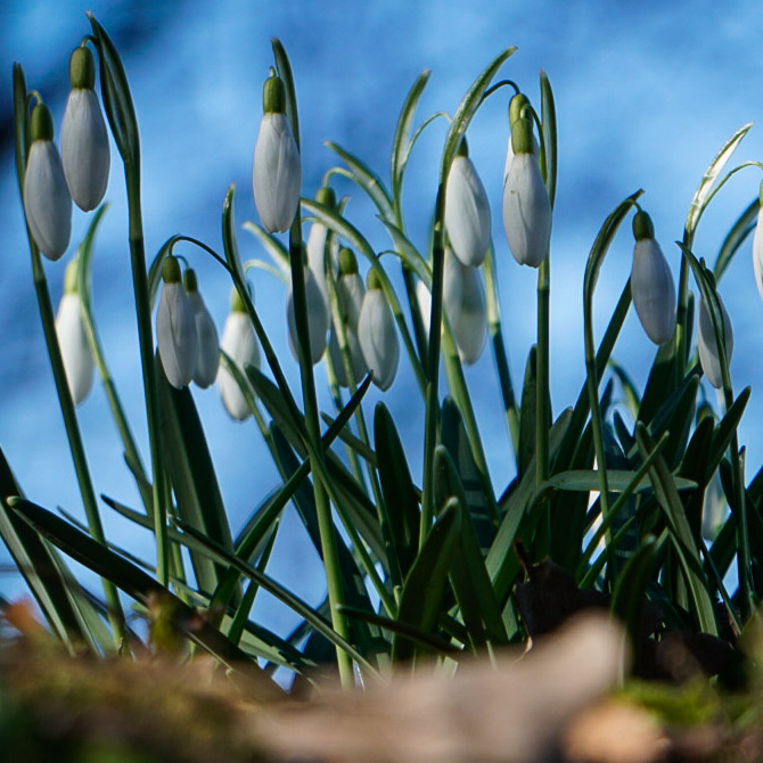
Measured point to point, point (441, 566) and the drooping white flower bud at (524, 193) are seven centimetres apart.
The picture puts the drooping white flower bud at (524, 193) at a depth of thirty centimetres.
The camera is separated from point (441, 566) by twenty-six centimetres.
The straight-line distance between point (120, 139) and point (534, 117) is seven centimetres.
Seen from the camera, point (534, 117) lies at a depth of thirty-one centimetres.
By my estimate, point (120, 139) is twenty-nine centimetres from the camera.
